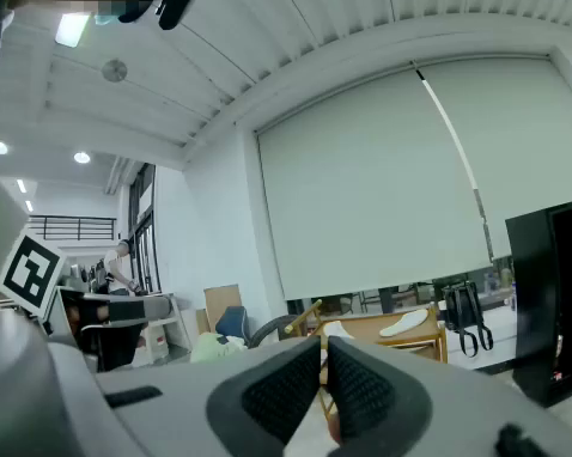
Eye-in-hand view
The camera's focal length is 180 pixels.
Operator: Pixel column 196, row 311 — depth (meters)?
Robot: Close to 2.09 meters.
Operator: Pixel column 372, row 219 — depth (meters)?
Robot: Close to 1.27 meters.
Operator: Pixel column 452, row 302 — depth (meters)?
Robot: Close to 0.81 meters.
